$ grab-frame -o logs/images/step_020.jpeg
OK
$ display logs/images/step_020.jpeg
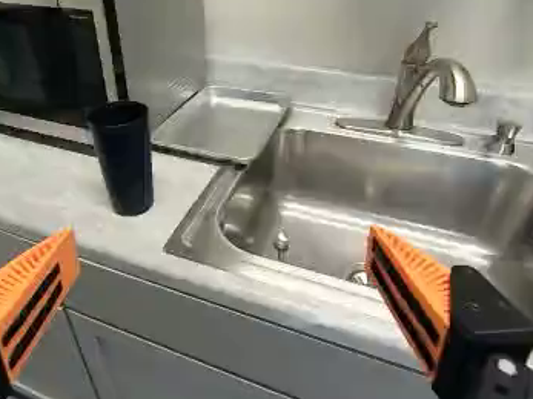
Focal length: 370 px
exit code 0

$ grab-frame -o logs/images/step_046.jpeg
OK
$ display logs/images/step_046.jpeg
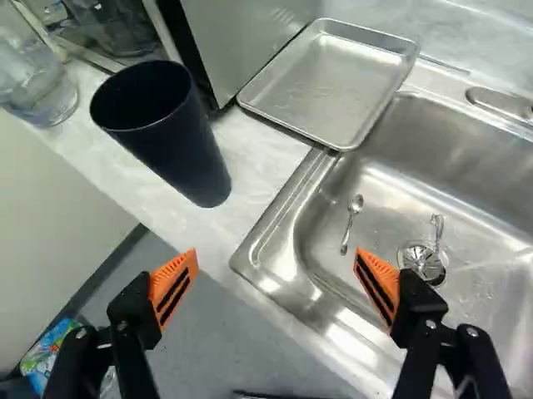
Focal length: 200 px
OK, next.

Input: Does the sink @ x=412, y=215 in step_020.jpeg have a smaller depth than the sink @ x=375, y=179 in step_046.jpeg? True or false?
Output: False
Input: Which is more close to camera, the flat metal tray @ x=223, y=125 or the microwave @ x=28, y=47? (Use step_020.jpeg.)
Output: The microwave
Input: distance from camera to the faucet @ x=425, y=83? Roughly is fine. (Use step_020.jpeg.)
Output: ~71 cm
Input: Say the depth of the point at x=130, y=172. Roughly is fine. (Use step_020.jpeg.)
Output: ~53 cm
